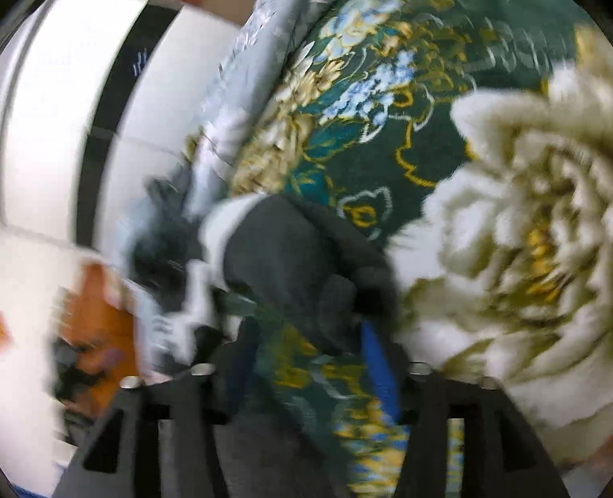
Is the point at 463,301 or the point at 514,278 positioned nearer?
the point at 514,278

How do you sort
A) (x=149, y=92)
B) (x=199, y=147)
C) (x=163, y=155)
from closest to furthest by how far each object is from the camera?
1. (x=199, y=147)
2. (x=149, y=92)
3. (x=163, y=155)

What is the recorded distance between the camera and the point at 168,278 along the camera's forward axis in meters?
0.533

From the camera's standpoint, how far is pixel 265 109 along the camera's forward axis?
1.345ft

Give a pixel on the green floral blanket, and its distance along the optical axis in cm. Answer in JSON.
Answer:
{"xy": [390, 121], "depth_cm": 17.8}

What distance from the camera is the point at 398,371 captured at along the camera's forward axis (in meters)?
0.074

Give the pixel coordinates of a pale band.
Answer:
[220,235]

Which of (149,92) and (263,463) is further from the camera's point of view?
(149,92)

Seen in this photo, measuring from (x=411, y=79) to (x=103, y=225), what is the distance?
2271 millimetres

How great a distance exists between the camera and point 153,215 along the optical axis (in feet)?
1.775

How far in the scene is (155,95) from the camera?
1.204m

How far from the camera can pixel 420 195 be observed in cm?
14.9

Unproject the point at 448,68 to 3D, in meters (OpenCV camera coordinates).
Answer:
(0.112, -0.147, 0.135)

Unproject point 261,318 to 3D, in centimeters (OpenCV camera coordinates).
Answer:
(-5.0, 7.6, 26.5)

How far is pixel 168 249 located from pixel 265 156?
0.328m

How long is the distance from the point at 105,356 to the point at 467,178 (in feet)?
5.548

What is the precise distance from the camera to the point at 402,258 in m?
0.153

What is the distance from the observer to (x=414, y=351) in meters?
0.132

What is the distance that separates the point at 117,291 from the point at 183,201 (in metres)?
1.192
